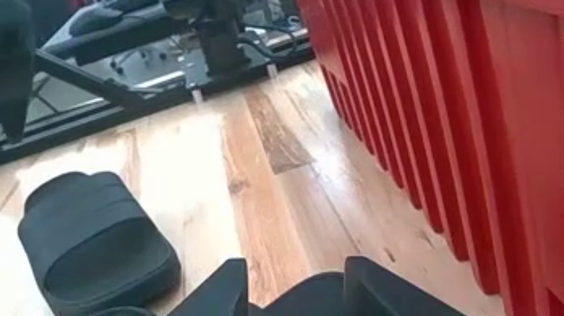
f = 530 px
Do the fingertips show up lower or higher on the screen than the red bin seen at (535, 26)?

lower

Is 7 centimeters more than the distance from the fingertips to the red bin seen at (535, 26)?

no

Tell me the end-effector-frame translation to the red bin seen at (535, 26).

right by 6.6 centimeters, up by 4.6 centimeters, forward by 5.0 centimeters

